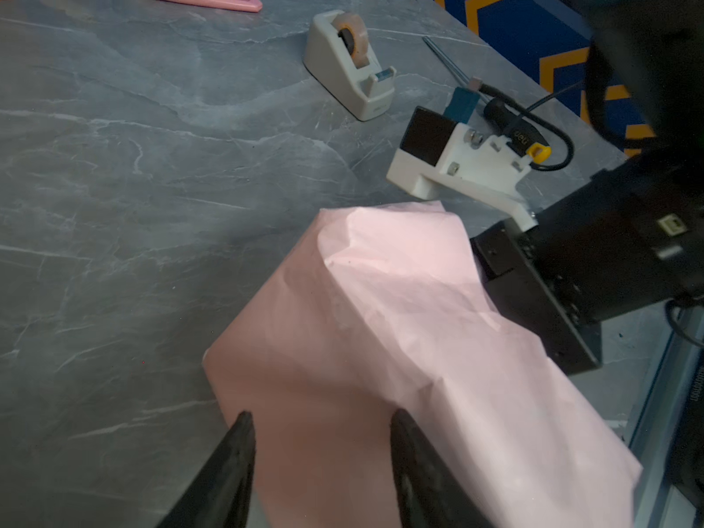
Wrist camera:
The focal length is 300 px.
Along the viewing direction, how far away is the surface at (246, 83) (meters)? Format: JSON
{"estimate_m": 0.325}

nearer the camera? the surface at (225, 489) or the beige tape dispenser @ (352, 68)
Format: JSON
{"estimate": "surface at (225, 489)"}

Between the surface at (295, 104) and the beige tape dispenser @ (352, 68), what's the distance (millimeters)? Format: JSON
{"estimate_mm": 73}

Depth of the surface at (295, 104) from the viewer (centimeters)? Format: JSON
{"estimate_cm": 33.1}

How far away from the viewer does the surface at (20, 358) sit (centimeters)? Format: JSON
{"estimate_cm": 17.6}

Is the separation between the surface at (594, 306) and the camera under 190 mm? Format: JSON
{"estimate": true}

